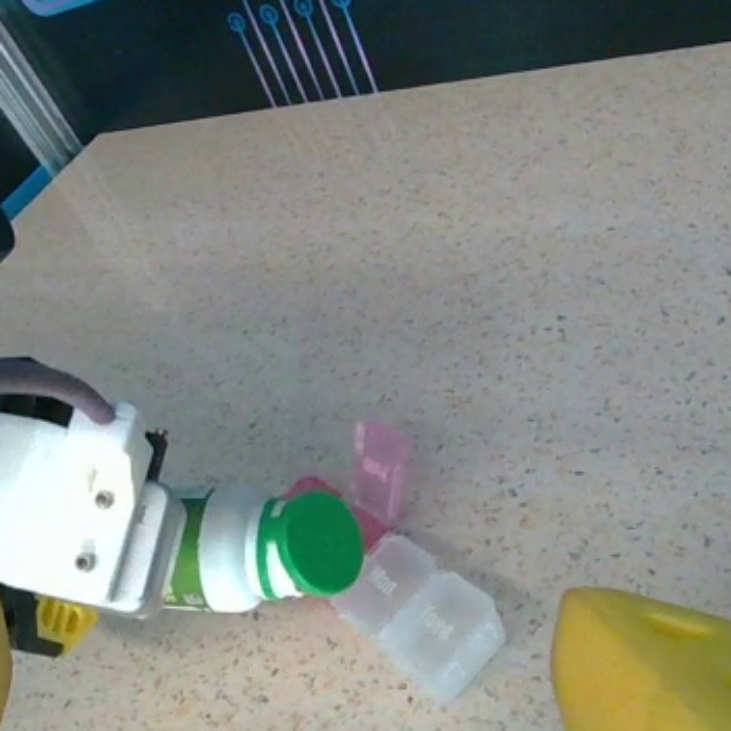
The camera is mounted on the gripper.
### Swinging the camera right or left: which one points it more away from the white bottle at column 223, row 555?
right

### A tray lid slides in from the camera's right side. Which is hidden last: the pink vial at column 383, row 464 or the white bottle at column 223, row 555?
the white bottle

